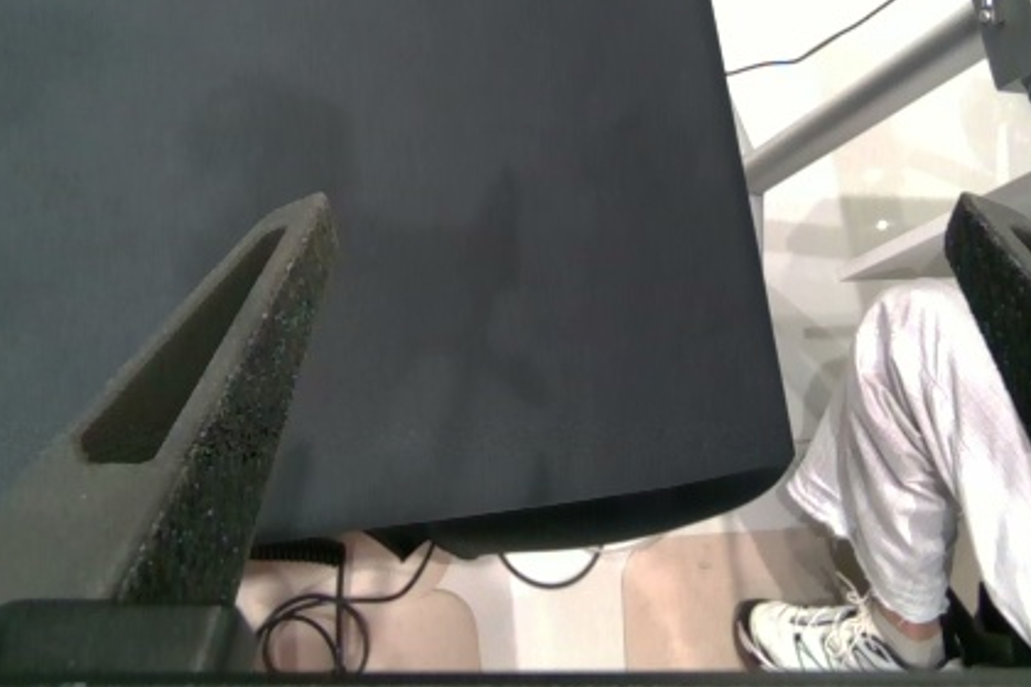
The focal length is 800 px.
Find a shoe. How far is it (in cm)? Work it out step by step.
Location: (794, 639)
Endpoints: (737, 631), (877, 631)
Size in the image = 877 - 737 = 140 px
Actual size ≈ 18.0 cm
Depth = focal length · actual size / size in the image = 800 · 18.0 / 140 = 102.9 cm
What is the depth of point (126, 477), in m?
0.07
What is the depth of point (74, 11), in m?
0.33
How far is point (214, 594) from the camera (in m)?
0.08
